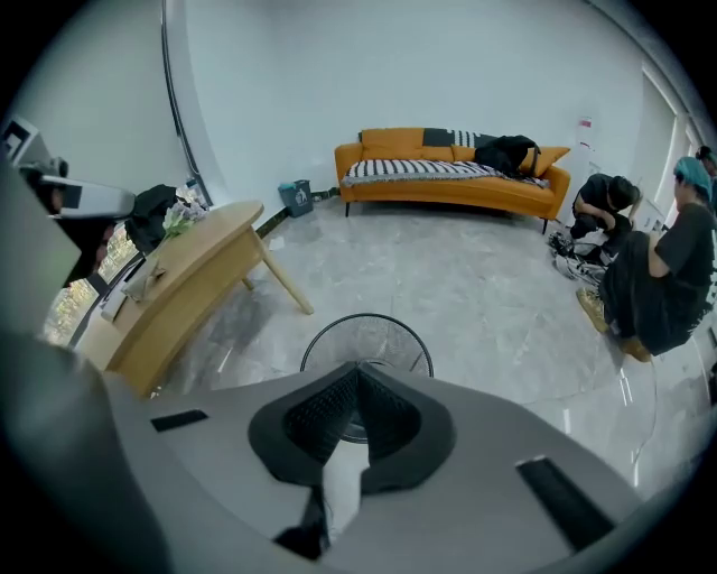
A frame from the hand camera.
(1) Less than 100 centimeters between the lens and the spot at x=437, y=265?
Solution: Yes
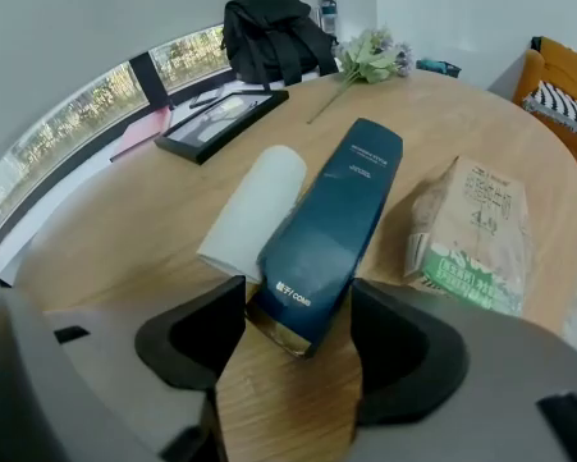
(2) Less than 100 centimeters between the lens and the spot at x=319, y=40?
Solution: Yes
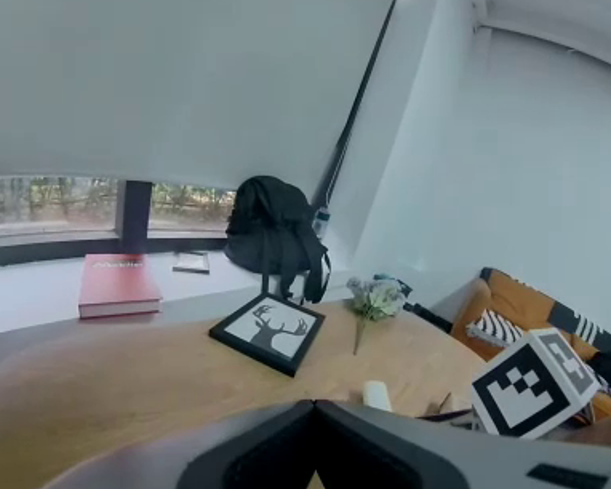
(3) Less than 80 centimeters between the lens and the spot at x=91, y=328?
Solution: Yes
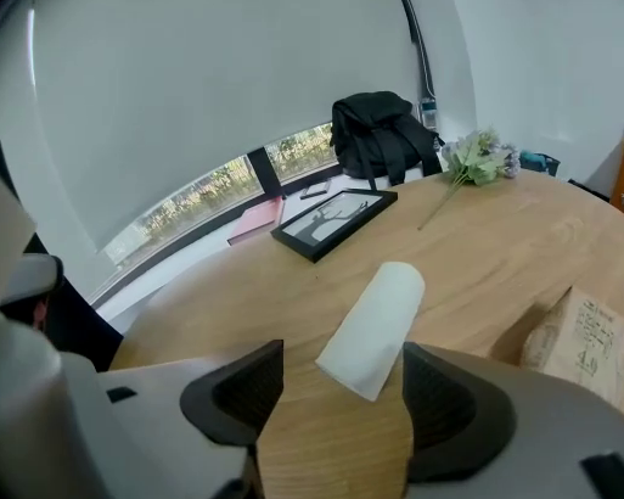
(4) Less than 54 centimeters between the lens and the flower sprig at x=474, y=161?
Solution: Yes
